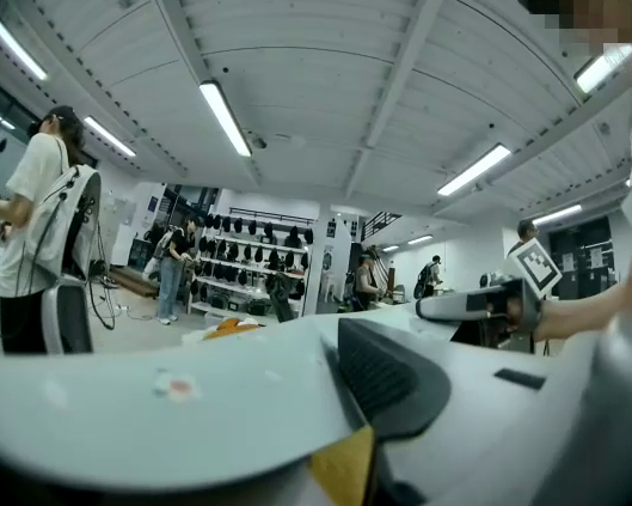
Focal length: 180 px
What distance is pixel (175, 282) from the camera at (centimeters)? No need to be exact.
about 229 cm
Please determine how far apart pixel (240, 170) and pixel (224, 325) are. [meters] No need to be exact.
about 2.94 m
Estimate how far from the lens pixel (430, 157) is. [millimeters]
about 2068 mm
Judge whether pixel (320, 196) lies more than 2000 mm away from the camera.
yes
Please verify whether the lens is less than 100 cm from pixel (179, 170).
no
